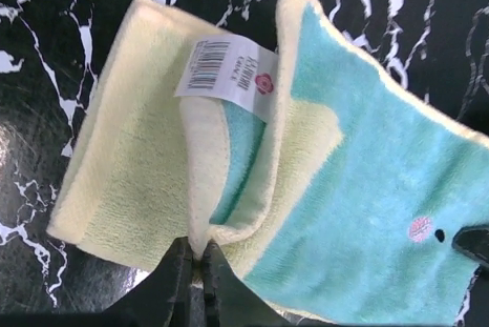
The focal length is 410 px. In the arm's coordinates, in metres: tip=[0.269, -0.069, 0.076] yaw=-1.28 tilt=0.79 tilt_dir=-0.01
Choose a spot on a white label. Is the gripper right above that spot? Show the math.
White label: at (229, 67)
Where the gripper would land: (198, 253)
Offset right in the picture ≈ 0.018 m
Offset up in the picture ≈ 0.071 m
Picture right, in the arm's axes = (cos(yaw), sin(yaw)) = (cos(-1.28), sin(-1.28)) = (0.287, -0.958)
Picture up, in the arm's axes = (-sin(yaw), cos(yaw)) = (0.958, 0.287)
Move = offset right · picture right + offset up · picture up = 0.018 · (0.287, -0.958) + 0.071 · (0.958, 0.287) = (0.073, 0.003) m
Goal = tip + move = (0.269, -0.069) + (0.073, 0.003) = (0.342, -0.066) m
Distance to move = √(0.073² + 0.003²) = 0.073 m
Lined up (within 0.02 m)? 0.073 ≥ 0.02, so no
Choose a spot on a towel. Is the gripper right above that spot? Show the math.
Towel: at (334, 202)
Where the gripper would land: (198, 253)
Offset right in the picture ≈ 0.081 m
Offset up in the picture ≈ 0.012 m
Picture right, in the arm's axes = (cos(yaw), sin(yaw)) = (cos(-1.28), sin(-1.28)) = (0.287, -0.958)
Picture up, in the arm's axes = (-sin(yaw), cos(yaw)) = (0.958, 0.287)
Move = offset right · picture right + offset up · picture up = 0.081 · (0.287, -0.958) + 0.012 · (0.958, 0.287) = (0.035, -0.074) m
Goal = tip + move = (0.269, -0.069) + (0.035, -0.074) = (0.304, -0.143) m
Distance to move = √(0.035² + (-0.074)²) = 0.082 m
Lined up (within 0.02 m)? 0.082 ≥ 0.02, so no
